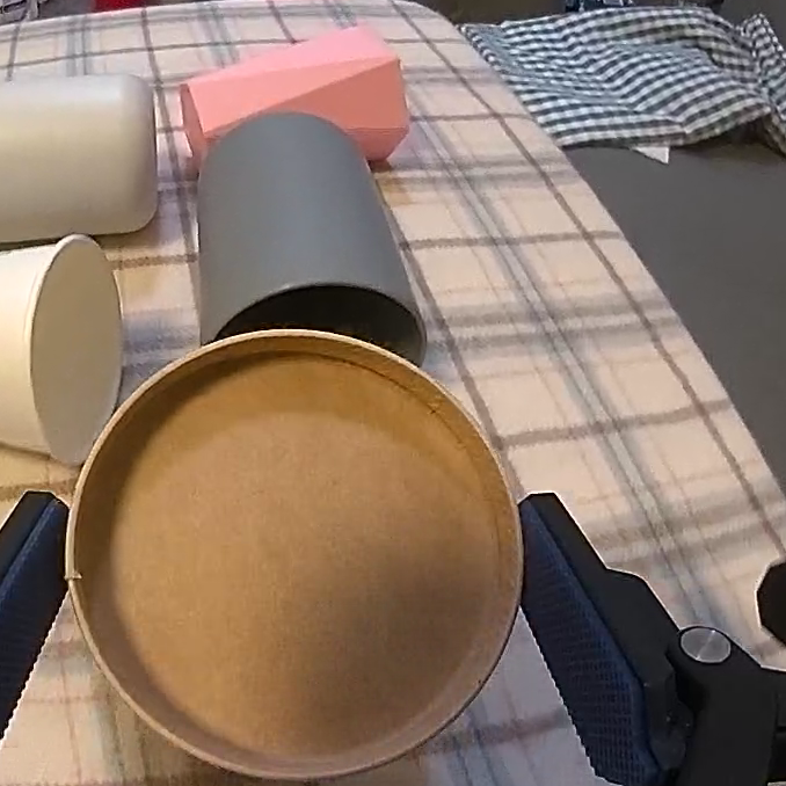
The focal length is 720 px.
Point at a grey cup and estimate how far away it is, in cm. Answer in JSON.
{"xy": [293, 231], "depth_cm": 21.6}
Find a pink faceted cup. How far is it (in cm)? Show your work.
Location: (303, 93)
Edges: (180, 94), (405, 93)
Apparent size = sqrt((405 - 180)**2 + (94 - 93)**2) = 225 px
True size ~ 10.4 cm
Depth = focal length * true size / apparent size = 720 * 10.4 / 225 = 33.3 cm
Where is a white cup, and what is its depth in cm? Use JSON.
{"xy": [33, 155], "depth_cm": 26.1}
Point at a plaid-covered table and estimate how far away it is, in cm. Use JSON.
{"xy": [431, 266], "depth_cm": 30.7}
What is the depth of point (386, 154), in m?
0.348
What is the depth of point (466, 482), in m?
0.117
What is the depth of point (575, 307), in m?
0.294
